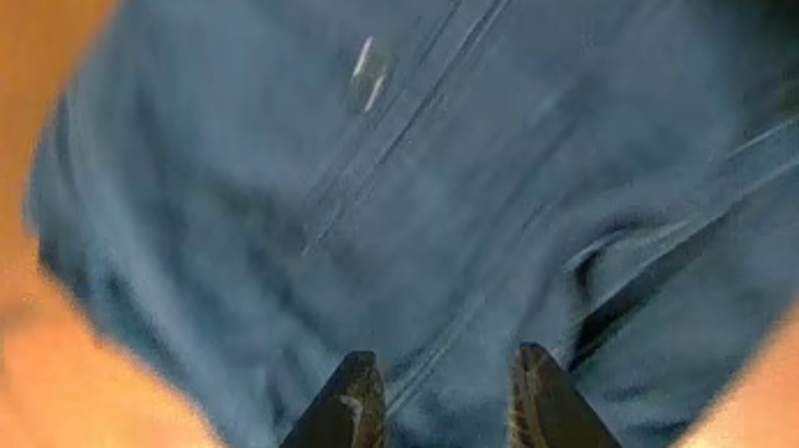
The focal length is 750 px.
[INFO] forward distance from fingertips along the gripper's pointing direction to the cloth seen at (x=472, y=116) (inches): 7
